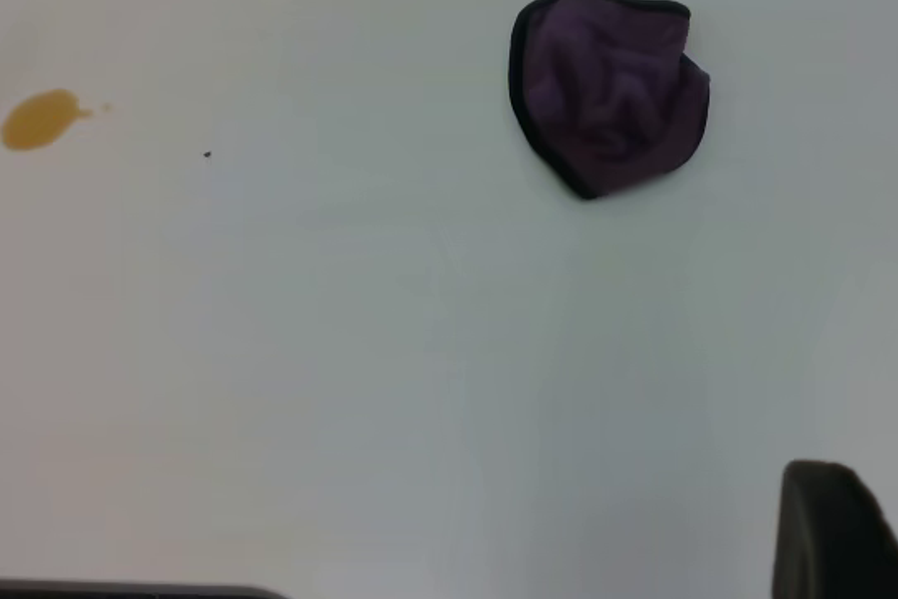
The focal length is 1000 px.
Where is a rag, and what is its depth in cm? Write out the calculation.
Position in the image: (611, 91)
Edges: (511, 44), (702, 135)
Apparent size = sqrt((702 - 511)^2 + (135 - 44)^2) = 212 px
Actual size: about 13.4 cm
Depth = focal length * actual size / apparent size = 1000 * 13.4 / 212 = 63.2 cm
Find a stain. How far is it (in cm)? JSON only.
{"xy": [42, 118], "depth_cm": 59.4}
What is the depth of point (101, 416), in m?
0.50
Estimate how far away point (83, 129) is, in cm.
59.0
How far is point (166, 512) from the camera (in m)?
0.48
